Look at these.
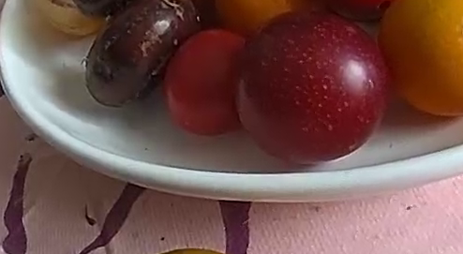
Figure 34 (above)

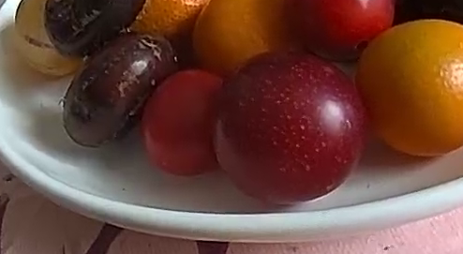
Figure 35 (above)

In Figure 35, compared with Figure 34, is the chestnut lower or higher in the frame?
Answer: lower
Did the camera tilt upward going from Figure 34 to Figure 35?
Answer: yes
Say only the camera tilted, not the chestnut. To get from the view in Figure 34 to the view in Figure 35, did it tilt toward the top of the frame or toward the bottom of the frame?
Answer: toward the top of the frame
